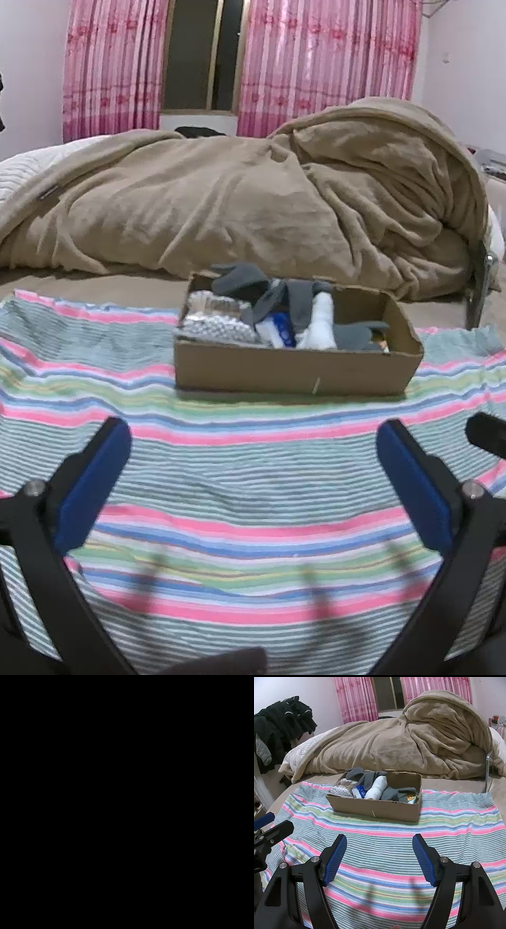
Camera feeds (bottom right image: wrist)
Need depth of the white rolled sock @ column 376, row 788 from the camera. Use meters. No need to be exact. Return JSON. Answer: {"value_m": 0.29}
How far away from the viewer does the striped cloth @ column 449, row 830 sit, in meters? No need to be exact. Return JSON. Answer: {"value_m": 0.23}
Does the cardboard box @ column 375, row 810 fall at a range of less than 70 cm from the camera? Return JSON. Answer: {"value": true}
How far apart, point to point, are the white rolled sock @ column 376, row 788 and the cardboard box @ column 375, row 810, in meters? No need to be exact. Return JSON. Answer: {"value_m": 0.05}
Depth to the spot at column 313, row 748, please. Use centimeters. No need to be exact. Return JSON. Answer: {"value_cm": 56}
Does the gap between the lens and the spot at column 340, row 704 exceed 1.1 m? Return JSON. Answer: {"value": true}
